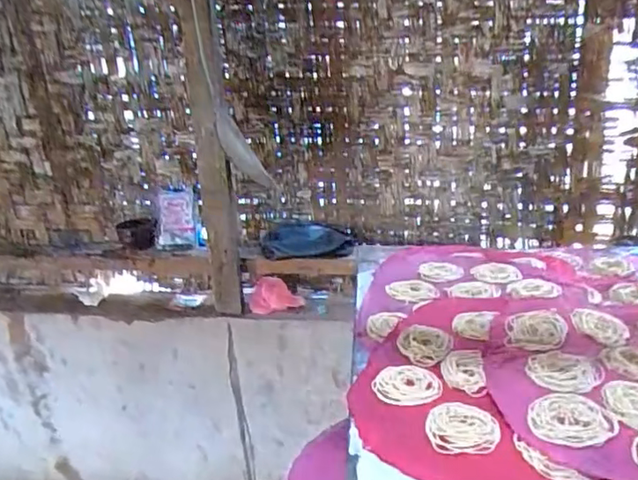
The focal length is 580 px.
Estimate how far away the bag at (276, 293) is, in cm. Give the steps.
Endpoints: (247, 301), (304, 301)
True size ≈ 13.1 cm
Size in pixels = 304 - 247 = 57 px
Depth = focal length · true size / size in pixels = 580 · 13.1 / 57 = 133.3 cm
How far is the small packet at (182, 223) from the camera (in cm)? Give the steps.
Endpoints: (181, 189), (181, 249)
True size ≈ 13.5 cm
Size in pixels = 249 - 189 = 60 px
Depth = focal length · true size / size in pixels = 580 · 13.5 / 60 = 130.5 cm
